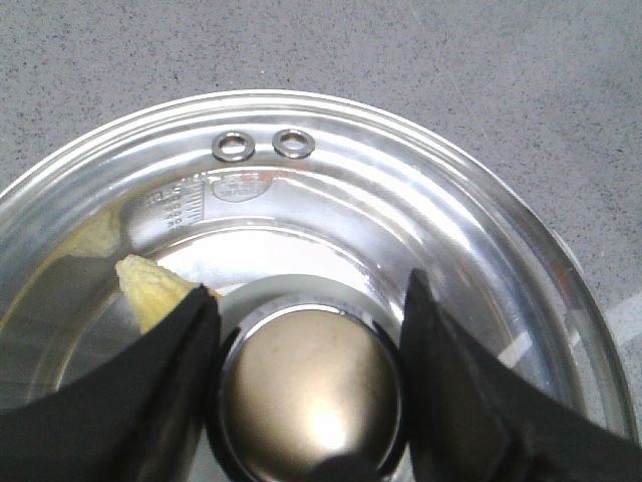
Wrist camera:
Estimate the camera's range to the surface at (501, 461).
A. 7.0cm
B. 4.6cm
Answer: A
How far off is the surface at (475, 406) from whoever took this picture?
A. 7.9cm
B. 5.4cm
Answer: A
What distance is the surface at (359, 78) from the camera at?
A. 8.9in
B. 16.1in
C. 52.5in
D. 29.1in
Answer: B
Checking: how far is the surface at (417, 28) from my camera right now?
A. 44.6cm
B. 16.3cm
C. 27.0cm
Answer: A
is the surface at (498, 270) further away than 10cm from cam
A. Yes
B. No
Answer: A
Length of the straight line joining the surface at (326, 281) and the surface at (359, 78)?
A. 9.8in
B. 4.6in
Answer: A
